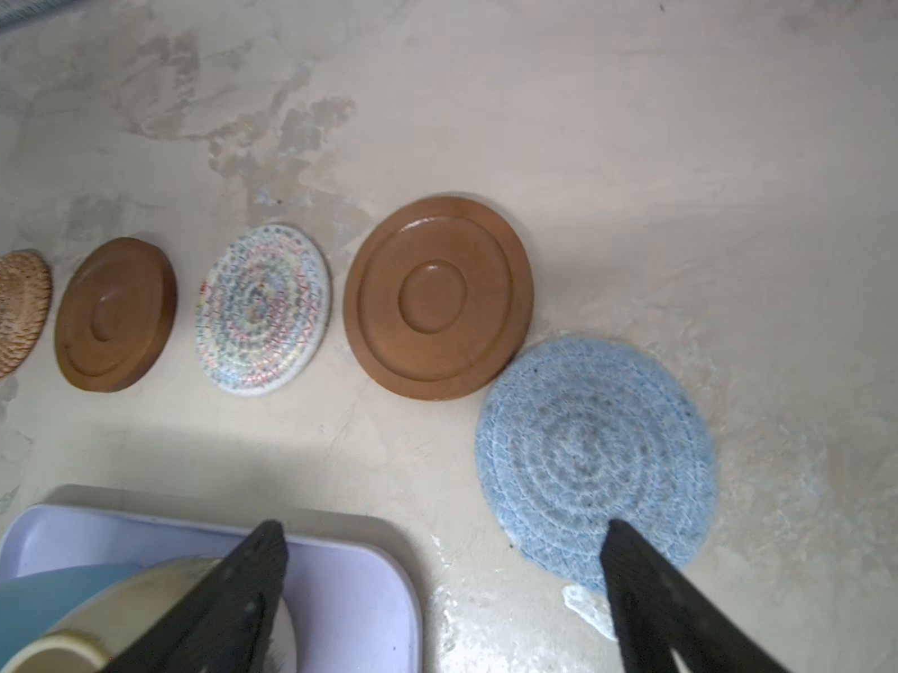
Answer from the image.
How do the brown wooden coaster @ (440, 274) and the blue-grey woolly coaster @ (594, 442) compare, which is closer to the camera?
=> the blue-grey woolly coaster
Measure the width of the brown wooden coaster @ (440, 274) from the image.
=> approximately 109 millimetres
